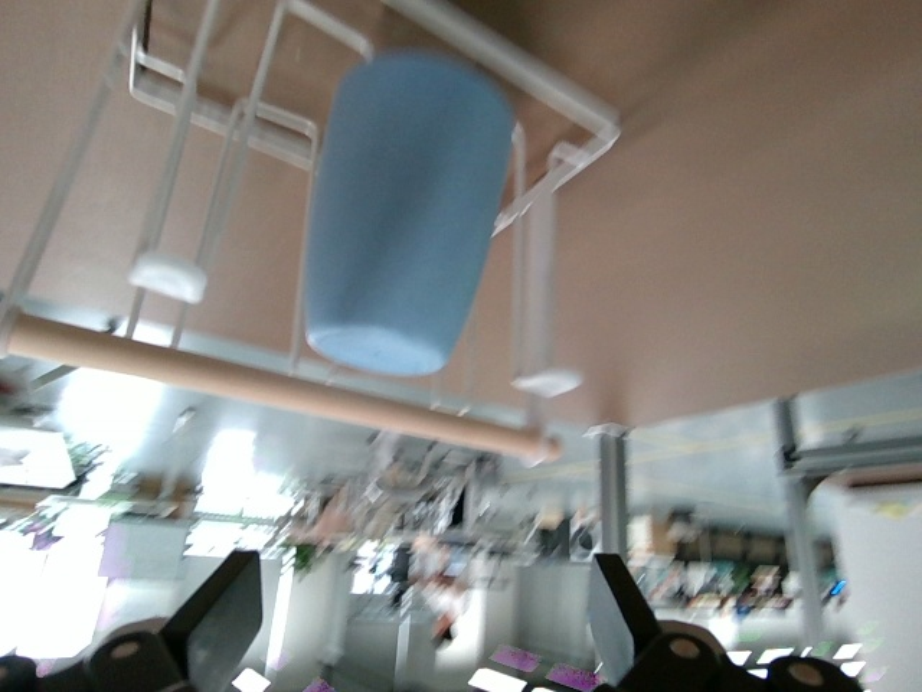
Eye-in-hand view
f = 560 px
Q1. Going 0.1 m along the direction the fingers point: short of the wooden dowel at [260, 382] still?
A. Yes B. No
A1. B

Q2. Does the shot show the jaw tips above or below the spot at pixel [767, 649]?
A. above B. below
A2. A

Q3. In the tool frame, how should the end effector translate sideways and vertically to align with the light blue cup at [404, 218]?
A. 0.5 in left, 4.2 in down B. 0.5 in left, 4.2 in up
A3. B

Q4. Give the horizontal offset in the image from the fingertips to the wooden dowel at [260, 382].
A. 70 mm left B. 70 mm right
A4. A

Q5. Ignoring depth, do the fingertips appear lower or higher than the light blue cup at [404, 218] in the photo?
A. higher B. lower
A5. B

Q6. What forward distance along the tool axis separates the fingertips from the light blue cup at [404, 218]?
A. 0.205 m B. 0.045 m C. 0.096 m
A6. B

